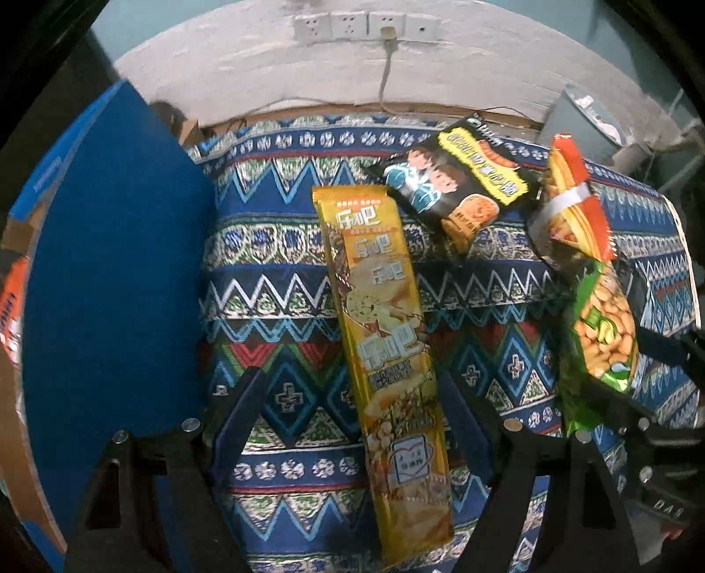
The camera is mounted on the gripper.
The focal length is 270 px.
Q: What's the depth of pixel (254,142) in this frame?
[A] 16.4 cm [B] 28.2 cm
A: A
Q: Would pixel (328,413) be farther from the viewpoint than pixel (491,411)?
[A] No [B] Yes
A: B
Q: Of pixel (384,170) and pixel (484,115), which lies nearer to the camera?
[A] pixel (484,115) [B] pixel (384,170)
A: B
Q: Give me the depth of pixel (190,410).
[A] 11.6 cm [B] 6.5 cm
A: A
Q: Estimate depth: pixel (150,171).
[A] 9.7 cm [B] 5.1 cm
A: A
